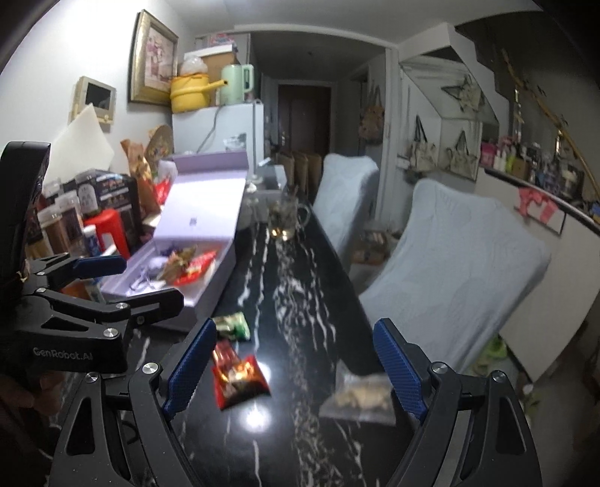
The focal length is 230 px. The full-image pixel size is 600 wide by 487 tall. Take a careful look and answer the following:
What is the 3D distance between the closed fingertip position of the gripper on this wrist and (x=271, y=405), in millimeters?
180

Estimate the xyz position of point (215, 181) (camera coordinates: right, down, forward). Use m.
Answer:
(-0.211, -0.197, 0.563)

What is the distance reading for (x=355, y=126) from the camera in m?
2.867

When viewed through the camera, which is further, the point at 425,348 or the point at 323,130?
the point at 323,130

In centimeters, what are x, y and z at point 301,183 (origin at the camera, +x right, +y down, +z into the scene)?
(3.6, -40.8, 125.8)

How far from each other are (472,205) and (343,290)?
396 mm

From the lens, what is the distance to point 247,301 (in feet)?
1.329

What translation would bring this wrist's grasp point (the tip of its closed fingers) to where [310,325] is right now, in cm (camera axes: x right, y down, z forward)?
(2.4, 7.5, 22.9)

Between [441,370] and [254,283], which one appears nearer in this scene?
[441,370]

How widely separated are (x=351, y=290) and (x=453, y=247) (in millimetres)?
278

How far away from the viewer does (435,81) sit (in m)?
1.421

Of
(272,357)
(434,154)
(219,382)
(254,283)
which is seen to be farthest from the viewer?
(434,154)

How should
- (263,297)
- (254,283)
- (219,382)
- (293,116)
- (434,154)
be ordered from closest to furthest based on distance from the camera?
(219,382), (263,297), (254,283), (434,154), (293,116)

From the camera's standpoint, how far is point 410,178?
1.895m

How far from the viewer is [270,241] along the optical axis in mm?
619

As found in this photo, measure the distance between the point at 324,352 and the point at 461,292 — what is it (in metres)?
0.335

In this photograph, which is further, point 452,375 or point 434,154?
point 434,154

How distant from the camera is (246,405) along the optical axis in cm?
23.3

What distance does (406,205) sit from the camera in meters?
2.032

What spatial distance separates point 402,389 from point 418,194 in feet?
2.042

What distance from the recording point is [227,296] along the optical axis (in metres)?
0.415

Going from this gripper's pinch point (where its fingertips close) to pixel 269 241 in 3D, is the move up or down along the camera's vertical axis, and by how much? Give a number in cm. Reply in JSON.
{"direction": "up", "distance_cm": 7.6}

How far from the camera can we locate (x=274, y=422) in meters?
0.215

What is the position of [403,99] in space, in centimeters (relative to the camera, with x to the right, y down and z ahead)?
(95.3, -138.4, 153.0)

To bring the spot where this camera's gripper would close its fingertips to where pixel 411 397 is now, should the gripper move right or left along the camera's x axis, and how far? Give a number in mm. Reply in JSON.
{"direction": "right", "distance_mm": 41}

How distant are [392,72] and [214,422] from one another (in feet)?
7.664

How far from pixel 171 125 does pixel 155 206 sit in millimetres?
851
